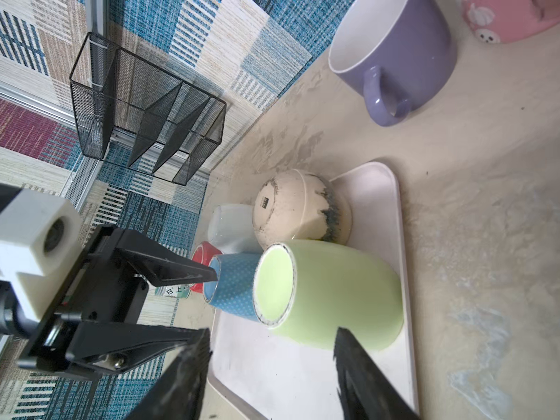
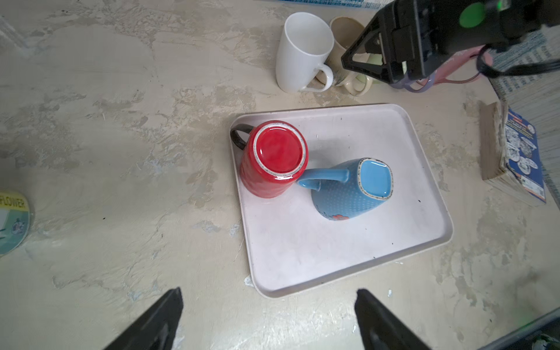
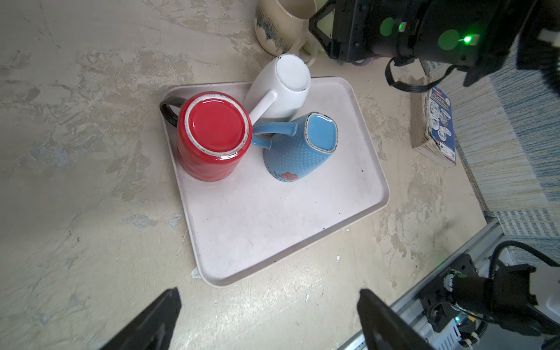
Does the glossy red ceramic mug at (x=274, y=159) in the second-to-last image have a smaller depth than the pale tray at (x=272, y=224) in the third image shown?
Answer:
Yes
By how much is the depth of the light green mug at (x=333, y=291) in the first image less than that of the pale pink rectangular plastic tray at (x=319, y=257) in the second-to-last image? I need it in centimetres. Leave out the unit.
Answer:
12.9
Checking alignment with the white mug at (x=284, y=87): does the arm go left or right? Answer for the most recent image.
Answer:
right
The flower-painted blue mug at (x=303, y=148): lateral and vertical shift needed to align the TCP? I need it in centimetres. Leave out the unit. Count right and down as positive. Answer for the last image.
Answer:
(4.0, 0.0)
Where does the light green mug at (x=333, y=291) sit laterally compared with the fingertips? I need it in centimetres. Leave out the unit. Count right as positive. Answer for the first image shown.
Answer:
4.3
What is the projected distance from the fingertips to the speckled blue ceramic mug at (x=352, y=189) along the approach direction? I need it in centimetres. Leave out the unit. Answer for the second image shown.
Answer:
14.5
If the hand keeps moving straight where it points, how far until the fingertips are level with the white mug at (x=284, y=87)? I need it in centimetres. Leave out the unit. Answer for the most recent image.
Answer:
19.1
